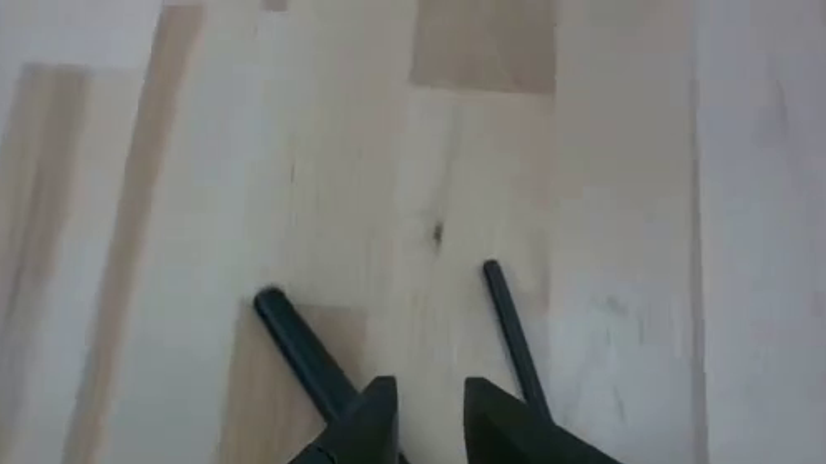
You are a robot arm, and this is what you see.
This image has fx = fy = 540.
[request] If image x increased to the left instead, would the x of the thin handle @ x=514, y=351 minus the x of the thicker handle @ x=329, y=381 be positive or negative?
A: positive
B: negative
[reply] B
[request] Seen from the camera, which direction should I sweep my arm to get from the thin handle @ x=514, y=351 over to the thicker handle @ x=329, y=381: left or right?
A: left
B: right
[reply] A
